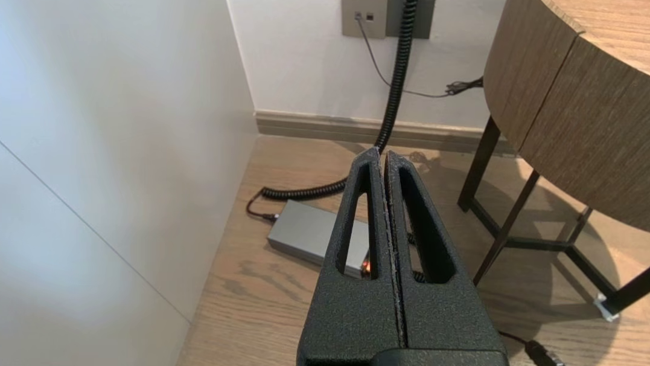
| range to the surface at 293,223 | 84.6 cm |
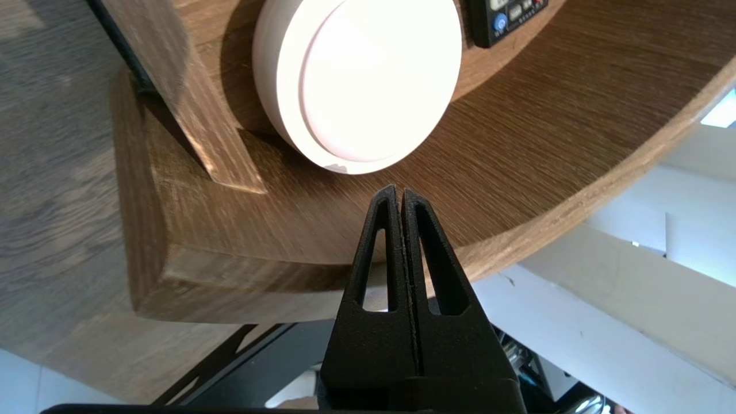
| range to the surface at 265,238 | 12.3 cm |
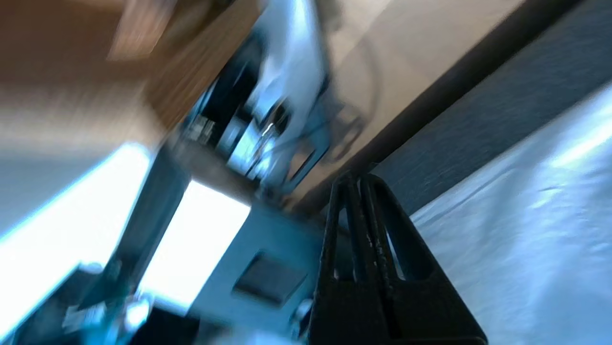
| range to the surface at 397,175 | 66.7 cm |
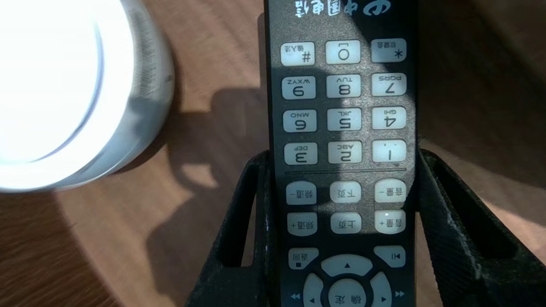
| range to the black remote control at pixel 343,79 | 9.8 cm |
